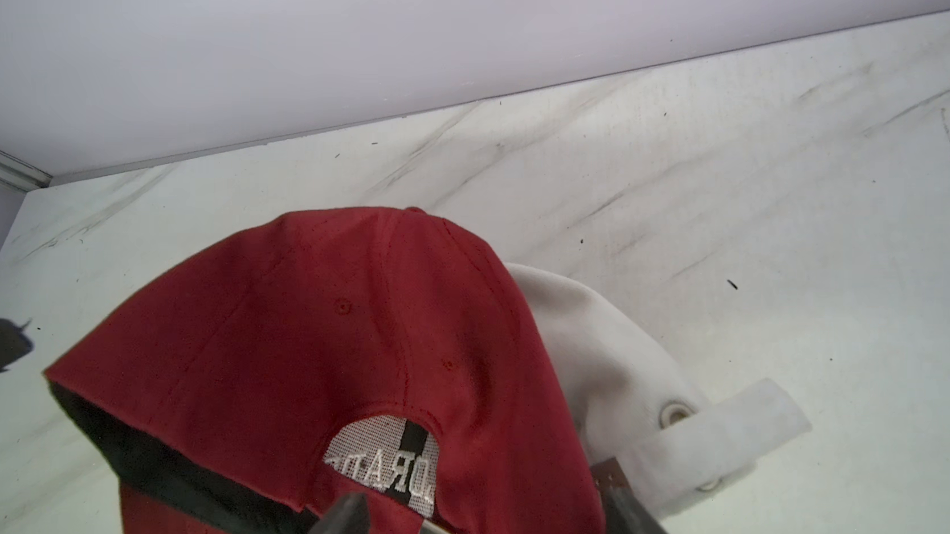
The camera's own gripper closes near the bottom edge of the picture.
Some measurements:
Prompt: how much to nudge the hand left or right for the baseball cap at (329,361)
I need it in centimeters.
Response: 7.2 cm to the left

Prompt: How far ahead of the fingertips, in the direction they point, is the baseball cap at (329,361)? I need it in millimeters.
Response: around 85 mm

